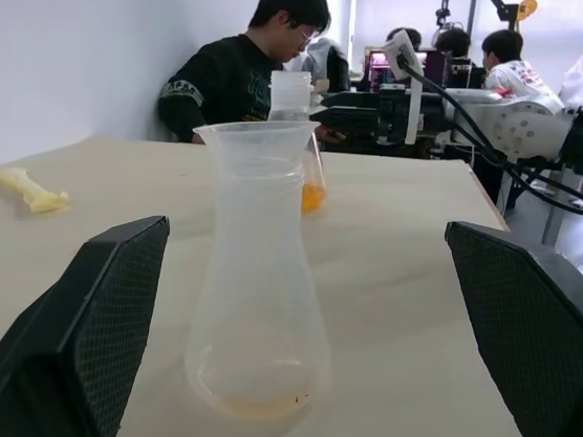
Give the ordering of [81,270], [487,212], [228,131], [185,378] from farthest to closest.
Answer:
[487,212] > [185,378] > [228,131] > [81,270]

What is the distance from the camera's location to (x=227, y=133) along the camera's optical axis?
0.548 feet

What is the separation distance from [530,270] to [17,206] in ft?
1.877

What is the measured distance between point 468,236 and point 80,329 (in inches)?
3.19

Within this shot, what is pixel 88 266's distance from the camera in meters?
0.069

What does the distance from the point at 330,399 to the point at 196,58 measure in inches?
40.47

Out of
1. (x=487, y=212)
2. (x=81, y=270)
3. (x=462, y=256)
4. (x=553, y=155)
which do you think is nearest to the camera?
(x=81, y=270)

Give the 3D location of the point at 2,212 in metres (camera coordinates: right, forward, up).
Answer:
(-0.347, 0.476, 0.007)

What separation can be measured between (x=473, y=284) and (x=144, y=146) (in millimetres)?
876

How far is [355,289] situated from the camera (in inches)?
12.98

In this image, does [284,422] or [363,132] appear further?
[363,132]

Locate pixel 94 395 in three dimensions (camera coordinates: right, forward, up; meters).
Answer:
(-0.031, 0.063, -0.028)

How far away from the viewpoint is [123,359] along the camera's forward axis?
0.073 metres

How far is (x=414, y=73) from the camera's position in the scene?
379 millimetres

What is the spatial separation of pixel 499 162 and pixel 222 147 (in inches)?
12.90

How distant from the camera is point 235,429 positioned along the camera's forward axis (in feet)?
0.666

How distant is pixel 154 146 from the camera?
0.877 metres

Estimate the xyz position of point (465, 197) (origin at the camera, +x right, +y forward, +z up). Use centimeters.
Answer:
(23.9, 57.3, 2.9)

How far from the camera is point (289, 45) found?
1.118 metres

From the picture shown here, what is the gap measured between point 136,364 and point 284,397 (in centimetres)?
16.1

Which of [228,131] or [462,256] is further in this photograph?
[228,131]

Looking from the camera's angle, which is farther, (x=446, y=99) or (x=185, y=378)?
(x=446, y=99)

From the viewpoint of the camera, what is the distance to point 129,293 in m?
0.075
